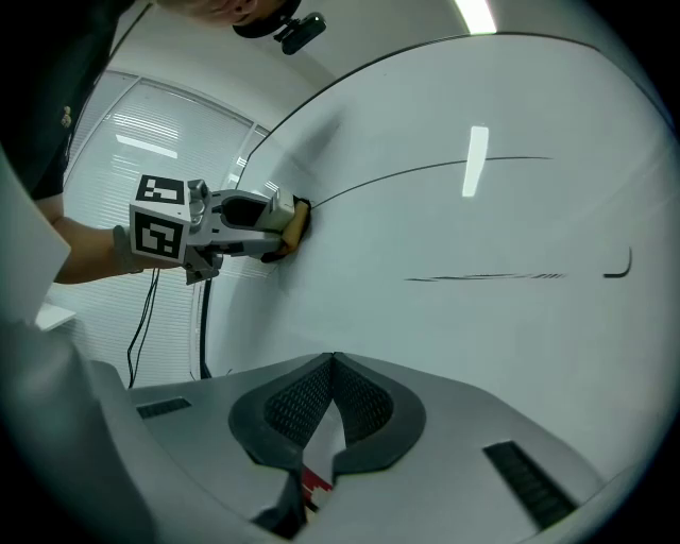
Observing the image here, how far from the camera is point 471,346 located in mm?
81

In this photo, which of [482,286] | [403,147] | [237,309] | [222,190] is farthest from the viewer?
[237,309]

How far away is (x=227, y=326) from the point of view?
0.327m

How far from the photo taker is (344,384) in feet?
0.275

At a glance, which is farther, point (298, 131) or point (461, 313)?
point (298, 131)

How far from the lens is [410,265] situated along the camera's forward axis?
0.117 metres

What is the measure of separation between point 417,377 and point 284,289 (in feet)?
0.599

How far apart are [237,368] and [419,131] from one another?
0.478 meters

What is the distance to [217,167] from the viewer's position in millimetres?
770

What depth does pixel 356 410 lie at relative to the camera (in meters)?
0.073

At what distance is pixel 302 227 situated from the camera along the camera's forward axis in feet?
0.652

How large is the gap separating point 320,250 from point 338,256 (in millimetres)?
29

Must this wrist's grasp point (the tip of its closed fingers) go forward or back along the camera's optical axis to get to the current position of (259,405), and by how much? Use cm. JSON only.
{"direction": "back", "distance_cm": 5.9}

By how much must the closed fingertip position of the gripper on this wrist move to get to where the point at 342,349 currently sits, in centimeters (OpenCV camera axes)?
(1.0, 1.8, 3.3)

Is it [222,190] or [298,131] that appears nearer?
[222,190]

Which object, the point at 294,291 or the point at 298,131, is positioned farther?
the point at 298,131

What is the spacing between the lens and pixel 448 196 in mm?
105

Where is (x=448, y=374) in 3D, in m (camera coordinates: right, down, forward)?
(0.074, 0.069, 0.085)

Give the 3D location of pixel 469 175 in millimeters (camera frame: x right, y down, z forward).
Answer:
(103, -77, 96)

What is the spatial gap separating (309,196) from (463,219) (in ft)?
0.621

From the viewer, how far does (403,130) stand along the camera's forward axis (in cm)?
13.9

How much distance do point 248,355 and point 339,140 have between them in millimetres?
386

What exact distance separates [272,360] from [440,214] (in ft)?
0.849

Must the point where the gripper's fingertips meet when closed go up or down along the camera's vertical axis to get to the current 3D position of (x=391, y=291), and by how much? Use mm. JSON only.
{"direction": "up", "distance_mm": 38}

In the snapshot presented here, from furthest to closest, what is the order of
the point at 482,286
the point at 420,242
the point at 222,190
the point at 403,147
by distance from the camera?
1. the point at 222,190
2. the point at 403,147
3. the point at 420,242
4. the point at 482,286

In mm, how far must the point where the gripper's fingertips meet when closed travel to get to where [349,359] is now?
20

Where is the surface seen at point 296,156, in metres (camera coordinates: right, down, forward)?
(-0.083, -0.226, 0.269)
